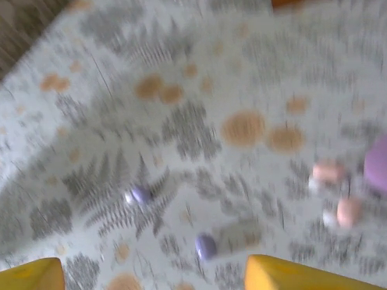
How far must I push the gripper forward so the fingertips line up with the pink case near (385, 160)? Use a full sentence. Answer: The along-axis distance from the fingertips to the pink case near (385, 160) works out to 5 in.
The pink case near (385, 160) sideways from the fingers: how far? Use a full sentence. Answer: Laterally, the pink case near (385, 160) lies away from the gripper tips by 6 in right.
